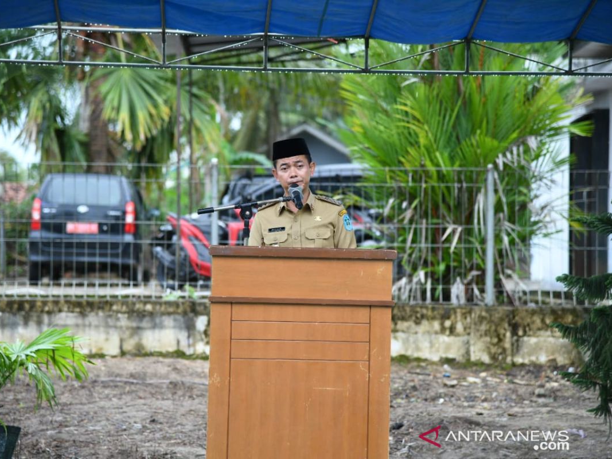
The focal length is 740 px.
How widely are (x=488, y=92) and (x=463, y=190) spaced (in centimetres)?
118

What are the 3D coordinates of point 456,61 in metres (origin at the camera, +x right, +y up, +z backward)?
(1.73, 1.93, -8.52)

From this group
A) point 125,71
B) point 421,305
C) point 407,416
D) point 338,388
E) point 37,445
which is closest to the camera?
point 338,388

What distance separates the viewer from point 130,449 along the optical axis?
4.89 meters

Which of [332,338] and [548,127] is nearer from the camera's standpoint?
[332,338]

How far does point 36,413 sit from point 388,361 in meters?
3.80

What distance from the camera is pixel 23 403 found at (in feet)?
20.6

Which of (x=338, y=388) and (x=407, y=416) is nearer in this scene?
(x=338, y=388)

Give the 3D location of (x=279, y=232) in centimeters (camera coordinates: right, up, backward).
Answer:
(-16, -1, -427)

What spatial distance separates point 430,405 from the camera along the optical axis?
20.9 ft

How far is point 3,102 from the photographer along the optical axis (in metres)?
11.6

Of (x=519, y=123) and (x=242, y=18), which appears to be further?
(x=519, y=123)

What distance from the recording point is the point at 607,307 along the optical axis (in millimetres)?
4443

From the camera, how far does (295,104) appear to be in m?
36.1

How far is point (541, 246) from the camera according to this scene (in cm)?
808

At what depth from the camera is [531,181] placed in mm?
8343

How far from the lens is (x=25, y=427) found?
5.45 meters

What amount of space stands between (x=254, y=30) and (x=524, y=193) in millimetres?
3886

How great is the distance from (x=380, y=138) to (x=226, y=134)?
22341 millimetres

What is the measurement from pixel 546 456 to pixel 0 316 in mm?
5959

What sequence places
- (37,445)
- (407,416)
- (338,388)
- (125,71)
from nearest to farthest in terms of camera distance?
(338,388) < (37,445) < (407,416) < (125,71)

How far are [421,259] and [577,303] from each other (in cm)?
170

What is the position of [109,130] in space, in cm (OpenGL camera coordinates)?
(-474, 238, -1784)
